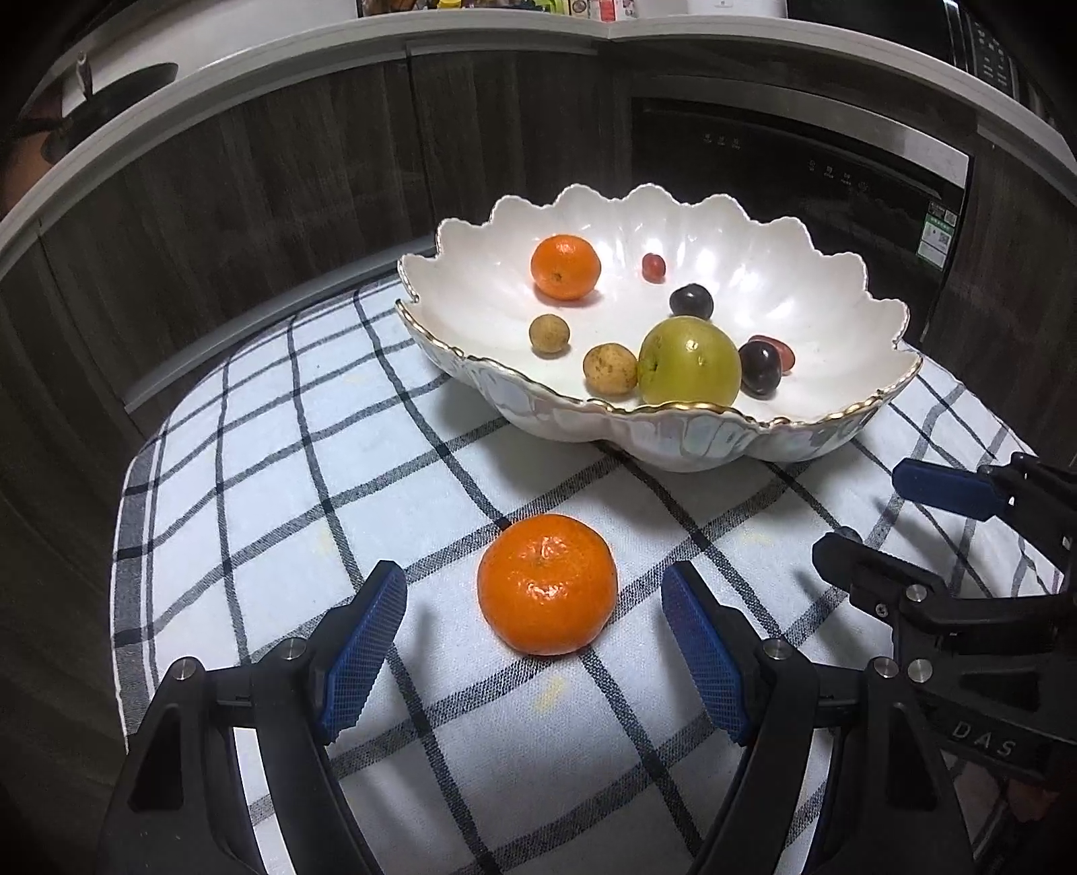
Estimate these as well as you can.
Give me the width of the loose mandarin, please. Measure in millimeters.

42 millimetres

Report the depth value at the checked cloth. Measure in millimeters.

210 millimetres

